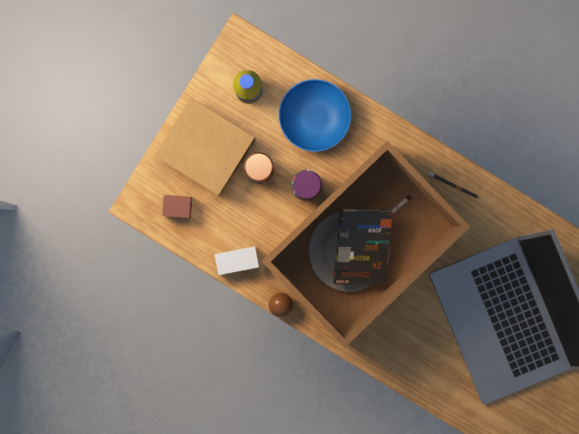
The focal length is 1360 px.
Operator: I want the one farther from the camera, the bottle seen at (248, 87) or point (148, 30).
a) point (148, 30)
b) the bottle seen at (248, 87)
Robot: a) point (148, 30)
Operator: Tell me the distance from the viewpoint to the block seen at (176, 206).
a) 1.75 m
b) 1.00 m
c) 3.08 m
Robot: c) 3.08 m
Operator: Let me know the depth of point (261, 174).
a) 3.01 m
b) 1.44 m
Robot: a) 3.01 m
Operator: Is the laptop seen at (512, 313) farther from the camera than point (100, 220), or is it the other way around?
a) point (100, 220)
b) the laptop seen at (512, 313)
Robot: a) point (100, 220)
Operator: depth of the bowl seen at (314, 115)
a) 6.72 m
b) 3.13 m
c) 31.12 m
d) 14.46 m
Robot: b) 3.13 m
Operator: Give me the depth of point (528, 420).
a) 4.58 m
b) 3.12 m
Robot: b) 3.12 m
Operator: Is the distance from the camera to point (157, 78) smaller than the distance from the camera to point (250, 99)?
a) No
b) Yes
Robot: a) No
